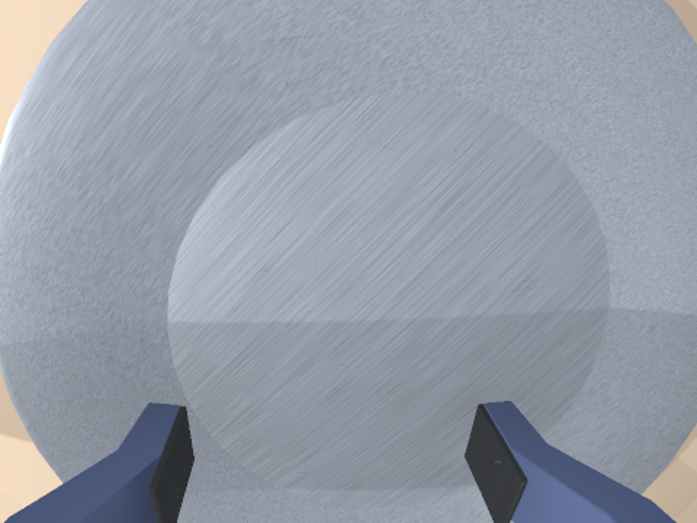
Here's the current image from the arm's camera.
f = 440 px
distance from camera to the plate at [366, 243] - 4 in.
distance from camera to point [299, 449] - 5 in.
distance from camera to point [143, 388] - 5 in.
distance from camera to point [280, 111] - 4 in.
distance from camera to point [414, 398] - 5 in.
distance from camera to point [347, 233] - 4 in.
